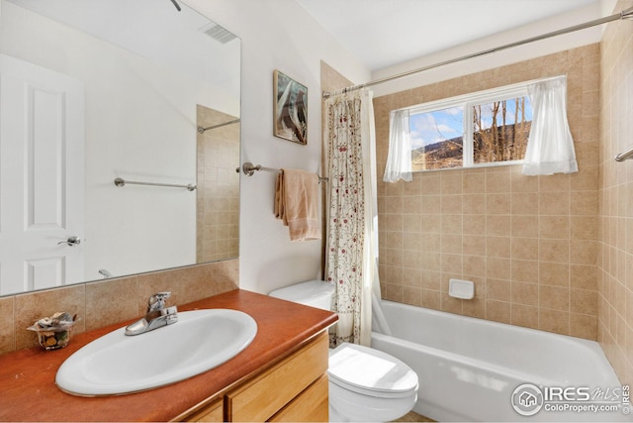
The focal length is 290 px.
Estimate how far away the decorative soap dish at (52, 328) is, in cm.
78.0
